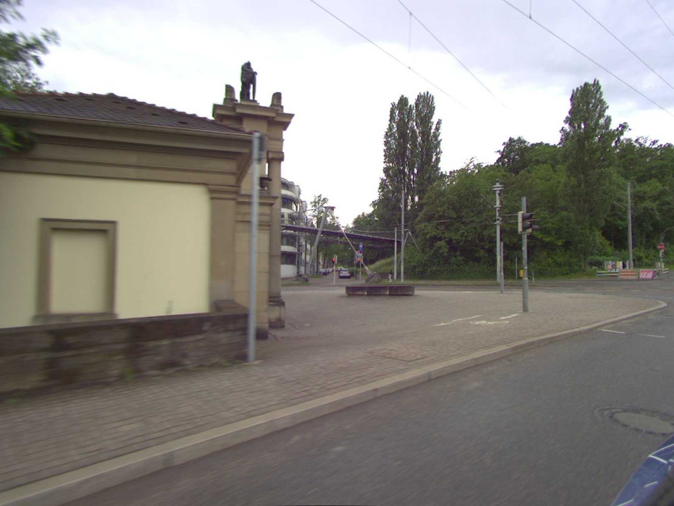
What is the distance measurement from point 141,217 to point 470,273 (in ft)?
155

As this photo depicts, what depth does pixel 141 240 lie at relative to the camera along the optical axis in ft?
24.7

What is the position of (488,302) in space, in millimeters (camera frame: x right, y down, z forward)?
(5950, 1900, 16710)

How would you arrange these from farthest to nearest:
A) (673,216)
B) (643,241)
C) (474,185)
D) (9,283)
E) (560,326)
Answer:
1. (673,216)
2. (643,241)
3. (474,185)
4. (560,326)
5. (9,283)

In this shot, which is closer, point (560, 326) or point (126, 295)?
point (126, 295)

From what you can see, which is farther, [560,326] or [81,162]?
[560,326]

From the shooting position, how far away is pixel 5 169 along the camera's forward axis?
684 cm

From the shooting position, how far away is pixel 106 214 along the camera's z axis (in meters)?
7.35

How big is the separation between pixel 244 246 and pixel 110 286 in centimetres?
640

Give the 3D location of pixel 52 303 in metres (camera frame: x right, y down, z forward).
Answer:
(-4.91, 0.84, 7.12)

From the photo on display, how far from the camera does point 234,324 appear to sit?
43.6 ft

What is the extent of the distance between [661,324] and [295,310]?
15916mm

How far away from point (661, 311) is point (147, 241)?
13550 mm

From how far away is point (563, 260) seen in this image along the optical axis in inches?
1917

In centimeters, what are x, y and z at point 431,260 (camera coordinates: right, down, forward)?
(1191, 95, 5280)

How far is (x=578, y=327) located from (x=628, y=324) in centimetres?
176

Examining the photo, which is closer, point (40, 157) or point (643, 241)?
point (40, 157)

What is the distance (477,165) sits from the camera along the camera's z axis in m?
53.3

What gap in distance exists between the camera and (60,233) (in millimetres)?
7231

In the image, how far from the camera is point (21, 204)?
6.94 m

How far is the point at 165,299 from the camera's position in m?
7.64

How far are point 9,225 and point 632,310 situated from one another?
581 inches

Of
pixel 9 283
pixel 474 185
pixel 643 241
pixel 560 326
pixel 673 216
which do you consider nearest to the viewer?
pixel 9 283
